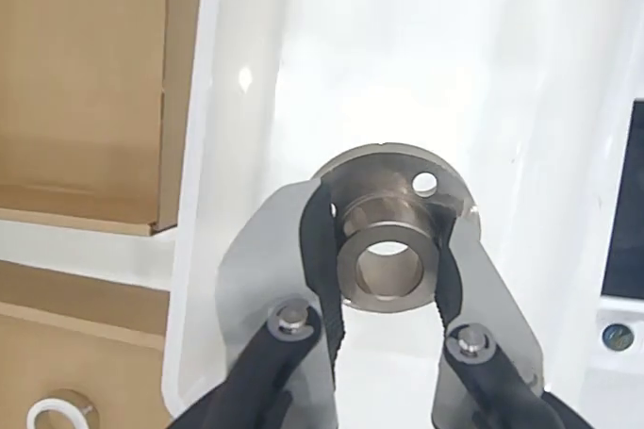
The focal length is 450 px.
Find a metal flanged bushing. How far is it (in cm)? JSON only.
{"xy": [393, 195], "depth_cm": 12.3}
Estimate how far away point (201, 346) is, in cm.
24.8
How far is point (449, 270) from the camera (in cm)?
11.3
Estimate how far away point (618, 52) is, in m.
0.224
